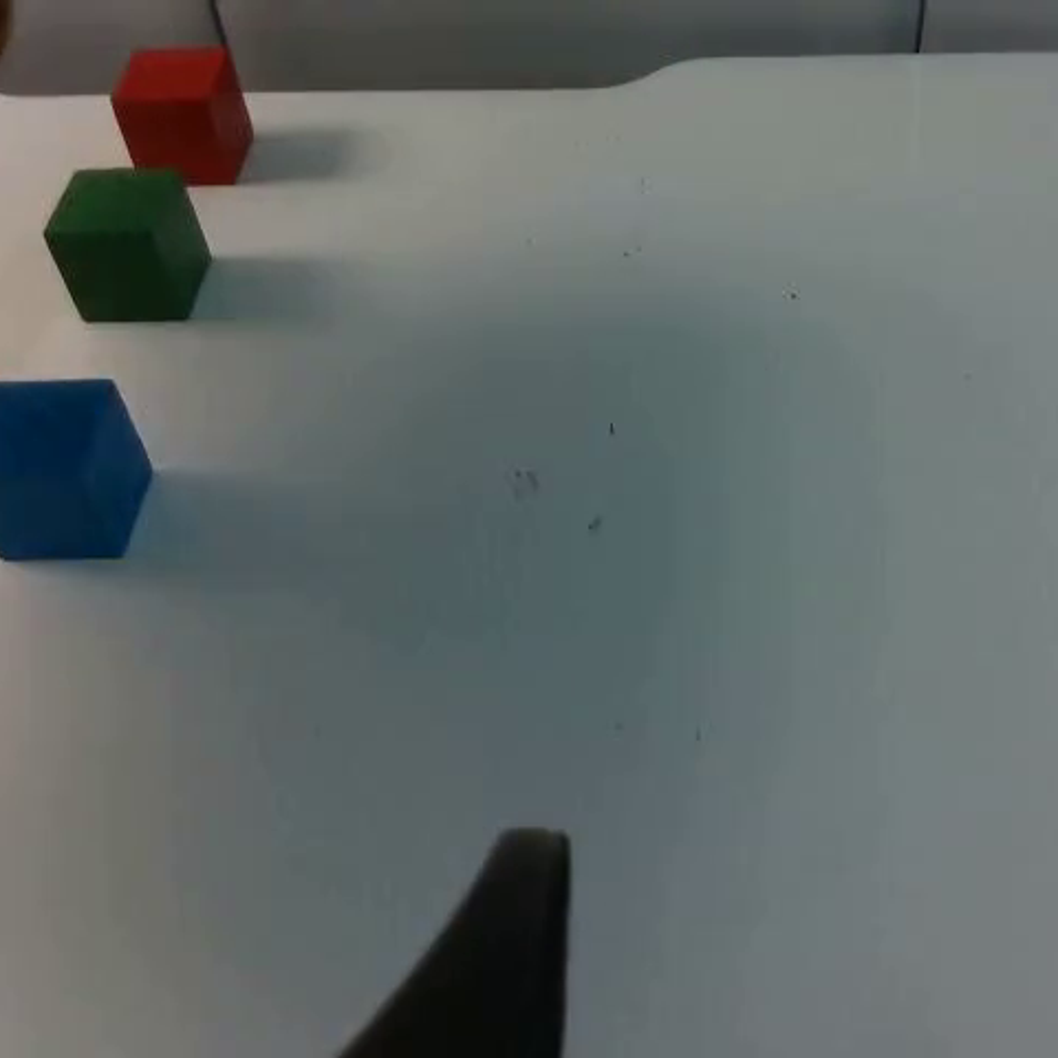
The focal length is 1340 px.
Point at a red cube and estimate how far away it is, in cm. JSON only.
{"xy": [186, 113], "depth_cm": 67.0}
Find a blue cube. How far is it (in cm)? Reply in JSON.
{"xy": [51, 468], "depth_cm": 49.6}
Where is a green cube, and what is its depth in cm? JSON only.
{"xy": [128, 245], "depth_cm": 59.7}
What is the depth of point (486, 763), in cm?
46.1
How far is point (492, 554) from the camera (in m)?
0.524
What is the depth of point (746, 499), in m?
0.537
